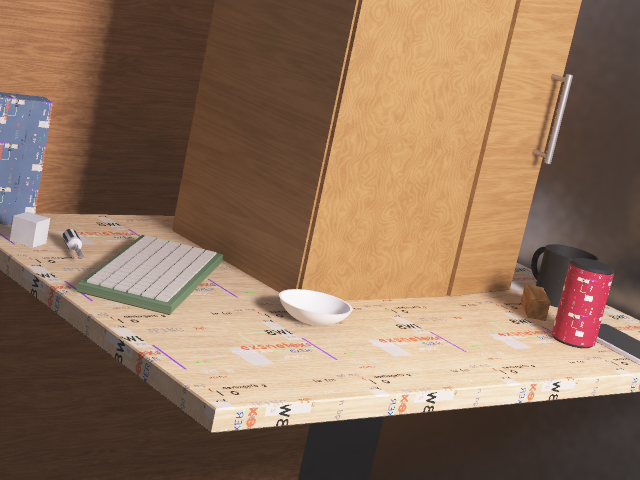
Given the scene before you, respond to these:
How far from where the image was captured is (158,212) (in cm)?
263.8

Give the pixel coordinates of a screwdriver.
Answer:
[73,242]

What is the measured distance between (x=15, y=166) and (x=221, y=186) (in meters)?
0.308

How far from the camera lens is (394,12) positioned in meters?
1.998

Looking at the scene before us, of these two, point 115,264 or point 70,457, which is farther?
point 70,457

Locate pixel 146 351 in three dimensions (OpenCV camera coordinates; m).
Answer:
(-0.209, 0.134, 1.740)

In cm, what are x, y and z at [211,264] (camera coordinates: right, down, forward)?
(-15.8, 3.6, 210.7)

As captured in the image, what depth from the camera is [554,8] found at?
220.4 cm

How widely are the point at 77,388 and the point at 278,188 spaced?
767 mm

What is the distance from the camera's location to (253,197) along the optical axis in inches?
84.09

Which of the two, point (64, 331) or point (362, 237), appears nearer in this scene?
point (362, 237)

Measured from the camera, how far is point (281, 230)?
6.842ft

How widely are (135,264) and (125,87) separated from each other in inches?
22.94

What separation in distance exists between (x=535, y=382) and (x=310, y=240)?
0.373m

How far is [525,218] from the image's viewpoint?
233.1 centimetres

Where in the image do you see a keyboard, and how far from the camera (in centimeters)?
(151, 274), 199.0 centimeters

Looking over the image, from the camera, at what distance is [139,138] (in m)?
2.563

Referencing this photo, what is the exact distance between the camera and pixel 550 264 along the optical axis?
7.632ft
